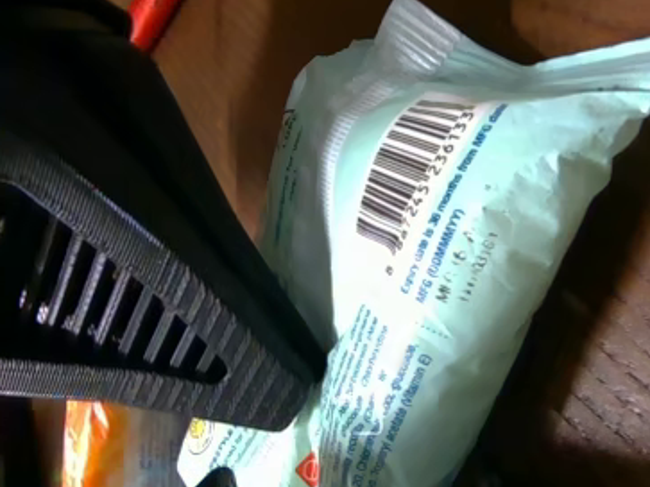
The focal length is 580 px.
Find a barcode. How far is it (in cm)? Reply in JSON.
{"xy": [421, 129], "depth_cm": 8.5}
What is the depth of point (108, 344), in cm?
10.7
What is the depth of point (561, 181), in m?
0.07
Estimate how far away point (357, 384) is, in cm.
9.4
